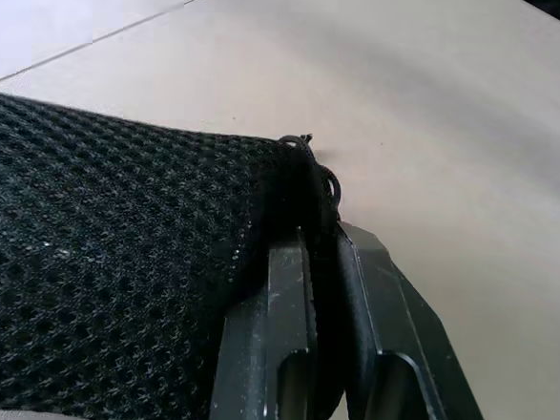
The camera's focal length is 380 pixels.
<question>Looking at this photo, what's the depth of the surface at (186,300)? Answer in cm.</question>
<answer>6.4 cm.</answer>
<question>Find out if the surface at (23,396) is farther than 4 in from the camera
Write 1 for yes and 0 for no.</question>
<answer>0</answer>
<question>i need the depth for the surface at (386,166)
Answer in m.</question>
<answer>0.184 m.</answer>
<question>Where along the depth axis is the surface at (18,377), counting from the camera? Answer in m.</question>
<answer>0.067 m.</answer>
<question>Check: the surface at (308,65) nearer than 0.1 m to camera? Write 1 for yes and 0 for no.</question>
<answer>0</answer>
